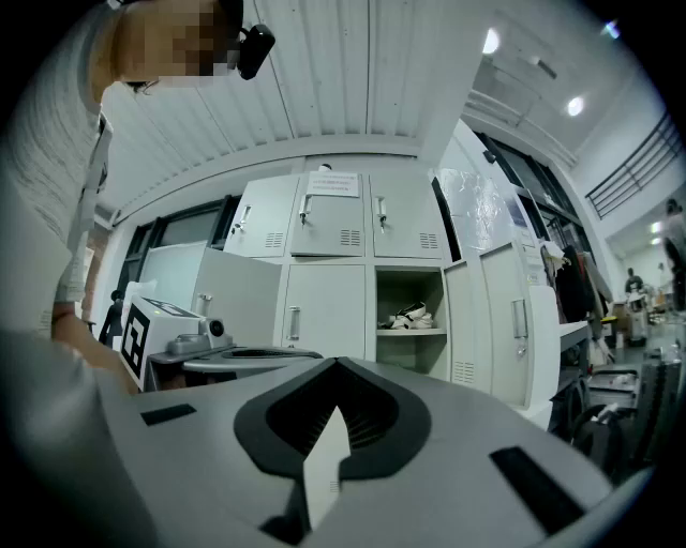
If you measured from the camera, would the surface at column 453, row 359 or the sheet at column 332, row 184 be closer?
It's the surface at column 453, row 359.
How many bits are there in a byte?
Eight
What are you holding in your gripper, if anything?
Nothing that can be seen
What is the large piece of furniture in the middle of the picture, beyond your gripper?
A set of metal lockers
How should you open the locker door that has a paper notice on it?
Pull gently on its handle
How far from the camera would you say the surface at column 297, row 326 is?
The depth is 46.5 centimetres.
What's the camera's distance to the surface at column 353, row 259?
52.1 centimetres from the camera.
